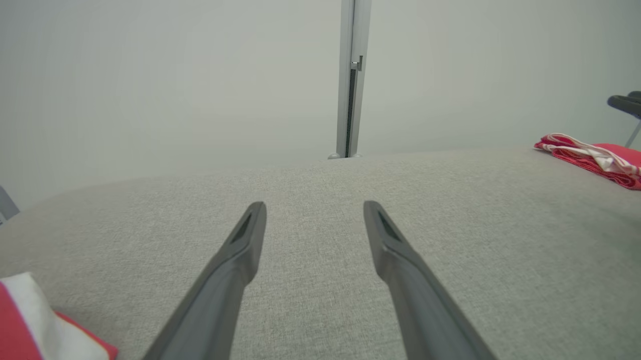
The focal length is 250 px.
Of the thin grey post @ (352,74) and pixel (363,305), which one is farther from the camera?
the thin grey post @ (352,74)
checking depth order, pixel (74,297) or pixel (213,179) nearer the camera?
pixel (74,297)
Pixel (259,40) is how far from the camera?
roughly 55.8cm
